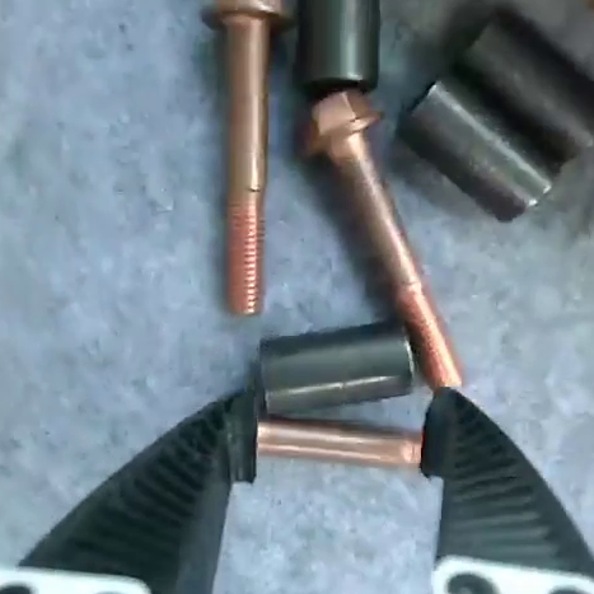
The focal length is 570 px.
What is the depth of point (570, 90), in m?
0.122
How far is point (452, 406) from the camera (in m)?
0.120
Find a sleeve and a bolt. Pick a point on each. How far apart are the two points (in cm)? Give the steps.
Sleeve: pixel (335, 366), depth ≈ 13.1 cm
Bolt: pixel (338, 443), depth ≈ 13.8 cm
Gap in the image plane ≈ 1.9 cm
Depth gap = 13.8 - 13.1 = 0.7 cm
Distance = √(gap in the image plane² + depth gap²) = √(1.9² + 0.7²) = 2.0 cm
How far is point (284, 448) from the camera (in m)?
0.137
